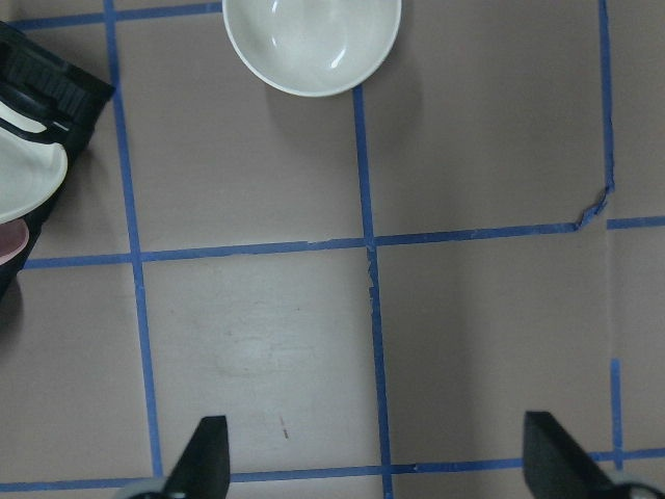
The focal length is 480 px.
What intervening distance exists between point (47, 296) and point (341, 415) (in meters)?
0.344

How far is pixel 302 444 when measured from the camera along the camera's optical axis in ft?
1.709

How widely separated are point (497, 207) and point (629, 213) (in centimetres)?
13.3

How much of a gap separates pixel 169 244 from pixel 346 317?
0.205 meters

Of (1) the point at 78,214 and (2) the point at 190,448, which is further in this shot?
(1) the point at 78,214

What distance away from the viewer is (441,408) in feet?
1.678

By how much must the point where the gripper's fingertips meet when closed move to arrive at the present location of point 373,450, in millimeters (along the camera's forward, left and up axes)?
(357, -27, -159)

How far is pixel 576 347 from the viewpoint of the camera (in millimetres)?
500

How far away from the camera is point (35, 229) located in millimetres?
483

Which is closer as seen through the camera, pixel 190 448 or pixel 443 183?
pixel 190 448

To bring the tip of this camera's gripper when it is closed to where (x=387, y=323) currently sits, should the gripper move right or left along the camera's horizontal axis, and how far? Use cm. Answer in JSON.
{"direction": "right", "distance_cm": 4.1}

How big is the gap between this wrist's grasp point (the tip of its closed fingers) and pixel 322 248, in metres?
0.354

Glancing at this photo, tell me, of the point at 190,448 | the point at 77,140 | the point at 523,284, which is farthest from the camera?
the point at 523,284

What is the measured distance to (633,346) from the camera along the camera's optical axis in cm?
49.6

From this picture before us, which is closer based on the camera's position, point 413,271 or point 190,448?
point 190,448

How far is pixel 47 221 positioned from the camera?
0.511m

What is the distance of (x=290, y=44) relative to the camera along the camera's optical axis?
1.568 ft

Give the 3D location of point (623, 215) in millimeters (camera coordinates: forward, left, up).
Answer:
(491, -294, 34)

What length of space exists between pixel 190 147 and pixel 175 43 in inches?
4.29

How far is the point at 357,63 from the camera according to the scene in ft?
1.553

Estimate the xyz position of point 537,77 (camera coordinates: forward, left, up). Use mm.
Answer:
(489, -204, 175)

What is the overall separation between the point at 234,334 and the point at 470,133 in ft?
1.071

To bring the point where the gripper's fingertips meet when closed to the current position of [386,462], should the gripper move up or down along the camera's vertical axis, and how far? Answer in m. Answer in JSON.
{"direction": "down", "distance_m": 0.170}

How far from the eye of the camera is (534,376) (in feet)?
1.655

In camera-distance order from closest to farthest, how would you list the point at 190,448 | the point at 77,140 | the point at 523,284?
the point at 190,448 → the point at 77,140 → the point at 523,284

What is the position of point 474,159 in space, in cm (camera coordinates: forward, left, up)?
(49.7, -14.2, 9.2)

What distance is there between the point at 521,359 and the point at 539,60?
308mm
